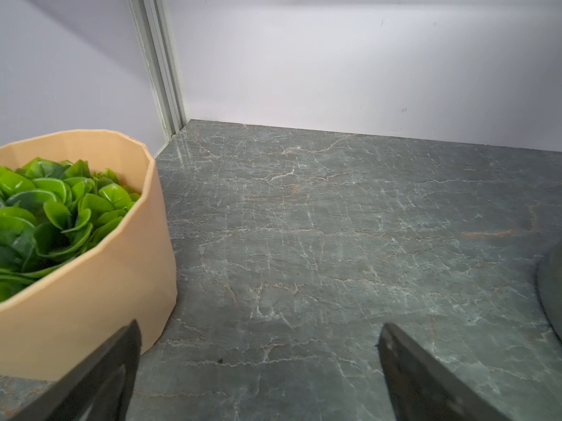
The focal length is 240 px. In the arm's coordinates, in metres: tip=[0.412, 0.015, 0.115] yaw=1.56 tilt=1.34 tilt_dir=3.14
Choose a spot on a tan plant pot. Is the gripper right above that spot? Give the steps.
Tan plant pot: at (32, 335)
Where the gripper would land: (254, 411)
Offset right in the image ≈ -0.091 m
Offset up in the image ≈ 0.005 m
Image right, in the arm's axes = (cos(yaw), sin(yaw)) = (cos(1.56), sin(1.56)) = (0.011, 1.000)
Image up, in the arm's axes = (-sin(yaw), cos(yaw)) = (-1.000, 0.011)
Move = offset right × image right + offset up × image up = -0.091 × (0.011, 1.000) + 0.005 × (-1.000, 0.011) = (-0.006, -0.091) m
New position = tip + move = (0.412, 0.015) + (-0.006, -0.091) = (0.406, -0.076) m
Distance to move = √((-0.006)² + (-0.091)²) = 0.091 m
Lined up (within 0.02 m)? 0.091 ≥ 0.02, so no
